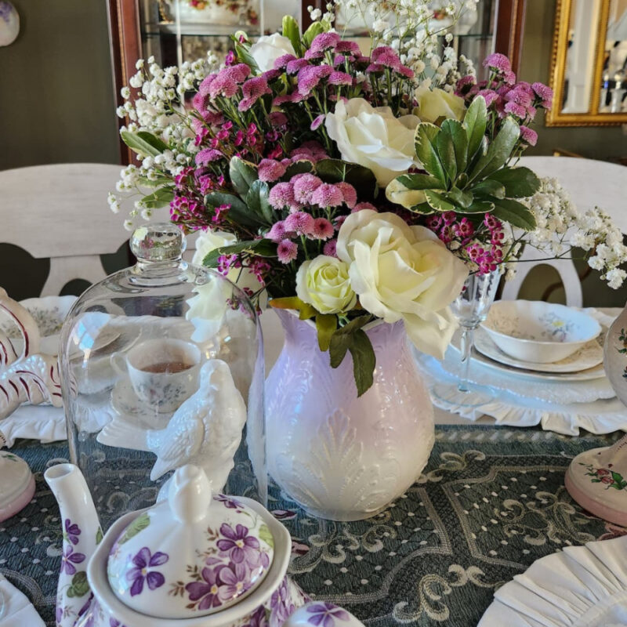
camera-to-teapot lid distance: 72 centimeters
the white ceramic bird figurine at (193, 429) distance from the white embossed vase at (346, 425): 16 centimeters
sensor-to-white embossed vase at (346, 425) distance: 99 centimeters
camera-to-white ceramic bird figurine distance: 92 centimeters
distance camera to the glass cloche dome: 103 centimeters
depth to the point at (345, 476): 99 centimeters
